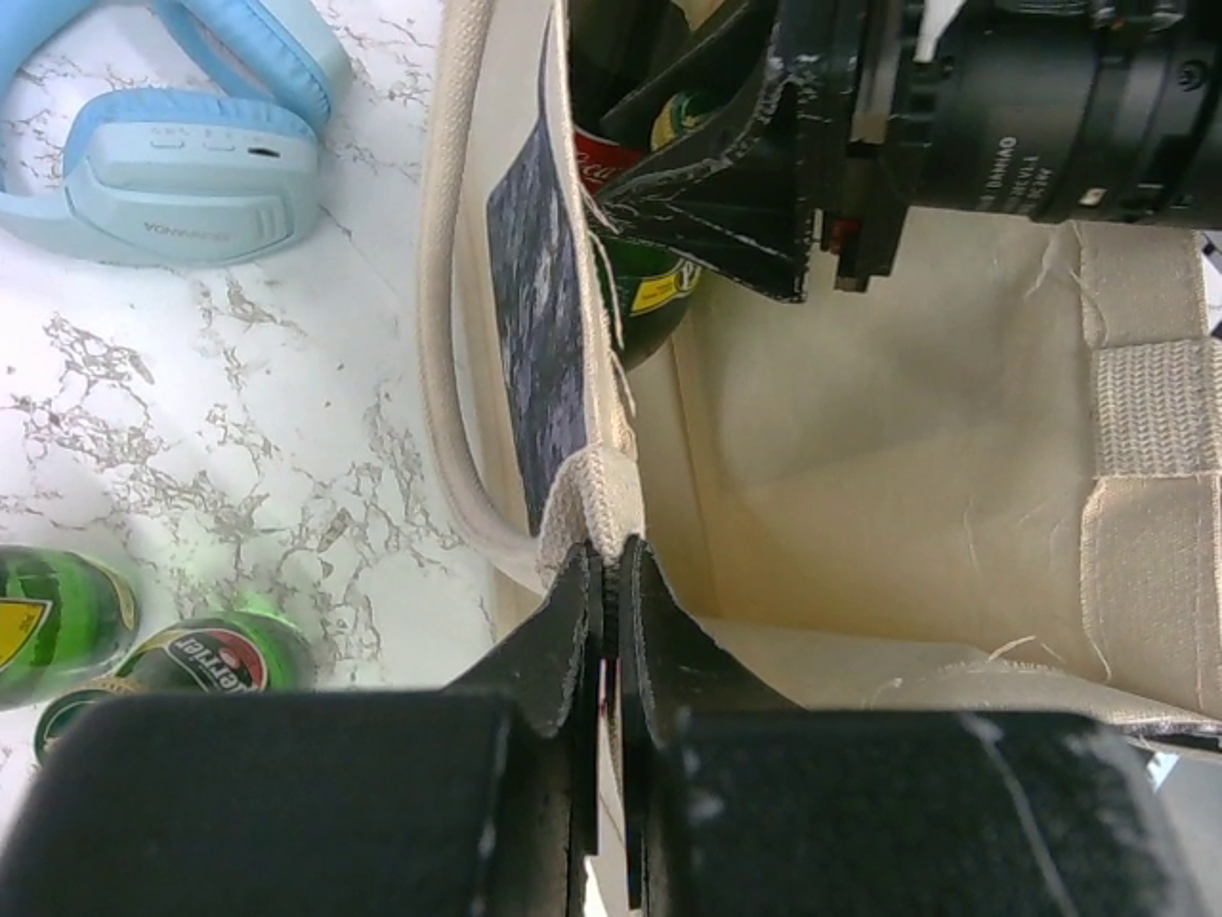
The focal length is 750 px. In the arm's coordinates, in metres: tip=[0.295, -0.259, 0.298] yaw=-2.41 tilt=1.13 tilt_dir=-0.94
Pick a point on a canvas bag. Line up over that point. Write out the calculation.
Canvas bag: at (927, 491)
Going straight down, the gripper lands at: (518, 615)
Offset right in the picture ~ 0.117 m
Offset up in the picture ~ 0.030 m
Picture right, in the arm's axes = (cos(yaw), sin(yaw)) = (cos(-2.41), sin(-2.41)) = (-0.744, -0.668)
Picture up, in the arm's axes = (-sin(yaw), cos(yaw)) = (0.668, -0.744)
Move = offset right * picture right + offset up * picture up = 0.117 * (-0.744, -0.668) + 0.030 * (0.668, -0.744) = (-0.067, -0.100) m
New position = tip + move = (0.295, -0.259) + (-0.067, -0.100) = (0.228, -0.359) m
Distance to move = sqrt((-0.067)**2 + (-0.100)**2) = 0.120 m
Lined up before moving (within 0.02 m)? 0.120 >= 0.02, so no
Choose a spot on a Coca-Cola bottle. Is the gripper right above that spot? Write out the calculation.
Coca-Cola bottle: at (621, 39)
Going straight down, the gripper lands at: (518, 615)
Offset right in the picture ~ 0.018 m
Offset up in the picture ~ 0.195 m
Picture right, in the arm's axes = (cos(yaw), sin(yaw)) = (cos(-2.41), sin(-2.41)) = (-0.744, -0.668)
Picture up, in the arm's axes = (-sin(yaw), cos(yaw)) = (0.668, -0.744)
Move = offset right * picture right + offset up * picture up = 0.018 * (-0.744, -0.668) + 0.195 * (0.668, -0.744) = (0.117, -0.157) m
New position = tip + move = (0.295, -0.259) + (0.117, -0.157) = (0.412, -0.416) m
Distance to move = sqrt(0.117**2 + (-0.157)**2) = 0.196 m
Lined up (within 0.02 m)? 0.196 >= 0.02, so no
